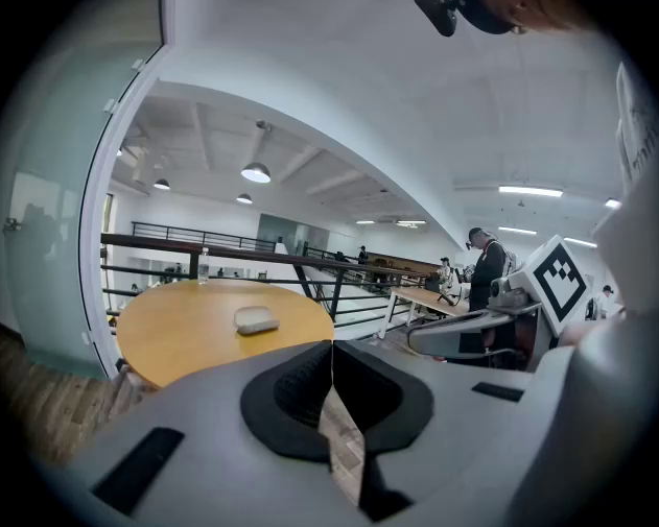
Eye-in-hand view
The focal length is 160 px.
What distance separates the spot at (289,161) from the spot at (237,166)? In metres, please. 1.92 meters
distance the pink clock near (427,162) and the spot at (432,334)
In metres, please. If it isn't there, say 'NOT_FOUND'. NOT_FOUND
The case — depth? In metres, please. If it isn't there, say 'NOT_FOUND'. 0.54 meters
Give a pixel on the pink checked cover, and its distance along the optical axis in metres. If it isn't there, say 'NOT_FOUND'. NOT_FOUND
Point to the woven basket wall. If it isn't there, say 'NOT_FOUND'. NOT_FOUND
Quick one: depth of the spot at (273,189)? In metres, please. 5.94 meters
